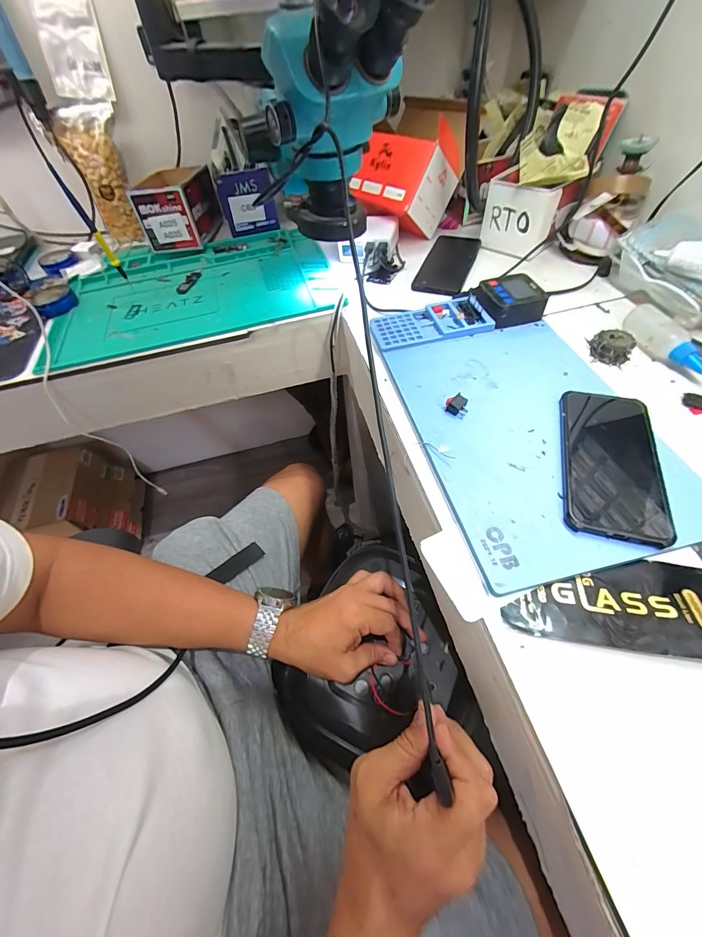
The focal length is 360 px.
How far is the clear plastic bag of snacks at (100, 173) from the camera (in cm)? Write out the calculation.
Edges: (86, 103), (120, 244)
Physical size ≈ 26.2 cm
Size in the image = sqrt((120 - 86)^2 + (244 - 103)^2) = 145 px
Depth = focal length * physical size / size in the image = 360 * 26.2 / 145 = 65.0 cm
